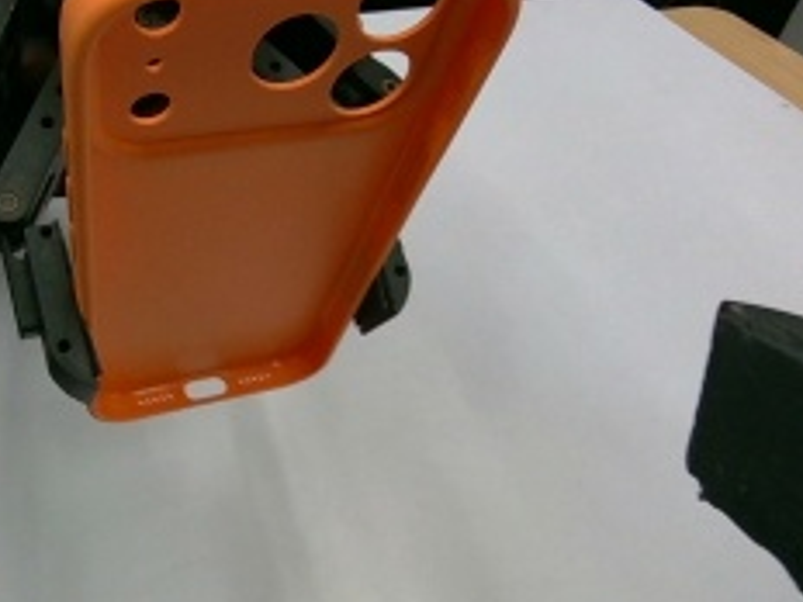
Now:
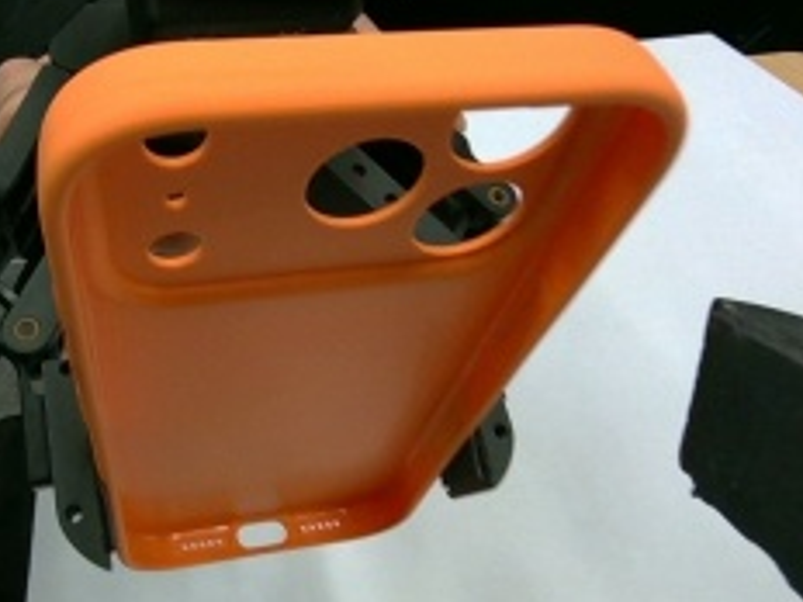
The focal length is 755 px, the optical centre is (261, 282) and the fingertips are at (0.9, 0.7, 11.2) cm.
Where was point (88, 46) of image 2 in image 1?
out of view
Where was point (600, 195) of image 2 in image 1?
[467, 60]
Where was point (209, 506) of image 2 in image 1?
[163, 363]
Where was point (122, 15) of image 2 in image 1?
out of view
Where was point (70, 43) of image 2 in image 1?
out of view
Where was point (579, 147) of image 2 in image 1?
[451, 20]
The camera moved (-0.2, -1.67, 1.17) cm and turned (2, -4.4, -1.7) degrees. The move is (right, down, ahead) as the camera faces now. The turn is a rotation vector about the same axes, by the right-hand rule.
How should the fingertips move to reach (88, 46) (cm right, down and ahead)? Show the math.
Match in image 1: out of view, so can't triangulate
Depth: about 17.0 cm
Right of the camera = (x - centre x) * depth / focal length = (88 - 261) * 17.0 / 755 = -3.9 cm
Down from the camera = (y - centre y) * depth / focal length = (46 - 282) * 17.0 / 755 = -5.3 cm
Offset = (right, down, depth) - fingertips = (-3.9, -5.3, 17.0) - (0.9, 0.7, 11.2) = (-4.8, -6.0, 5.8) cm
Between the fingers? no
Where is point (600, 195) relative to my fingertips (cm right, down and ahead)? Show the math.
Match in image 1: (467, 60)
Lens distortion: small
With the camera's turn undone = (467, 60) rotated by (-2, 4.4, 1.7) degrees = (535, 90)
Shift in y = 90 - 195 = -105 px
Pixels from centre = 90 - 282 = -192 px
Depth = (focal length * move down - pixels from centre * move ahead) / shift = (755 * (-1.67) - (-192) * 1.17) / (-105) = (-1260.85 - (-224.64)) / (-105) = -1036.21 / (-105) = 9.9 cm
Right of the camera = (x - centre x) * depth / focal length = (600 - 261) * 9.9 / 755 = 4.4 cm
Down from the camera = (y - centre y) * depth / focal length = (195 - 282) * 9.9 / 755 = -1.1 cm
Offset = (right, down, depth) - fingertips = (4.4, -1.1, 9.9) - (0.9, 0.7, 11.2) = (3.5, -1.8, -1.3) cm
Between the fingers? no
